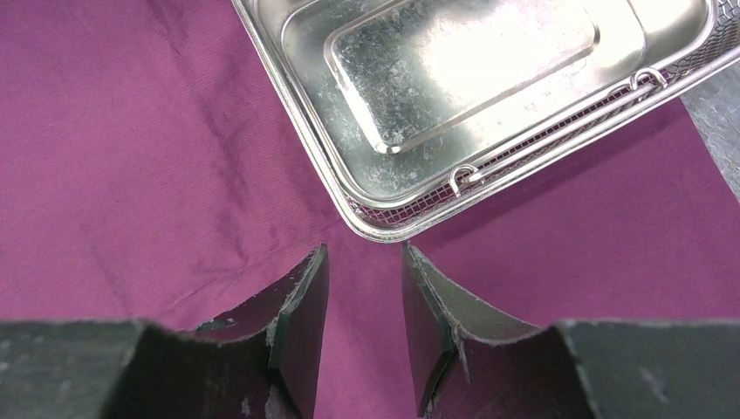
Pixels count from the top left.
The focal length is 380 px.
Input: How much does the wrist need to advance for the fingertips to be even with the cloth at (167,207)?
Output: 82mm.
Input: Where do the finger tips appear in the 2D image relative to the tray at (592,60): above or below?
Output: Below.
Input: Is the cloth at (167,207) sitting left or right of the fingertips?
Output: Left.
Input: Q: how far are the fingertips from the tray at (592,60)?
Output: 226mm.
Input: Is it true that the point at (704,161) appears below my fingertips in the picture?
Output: No.
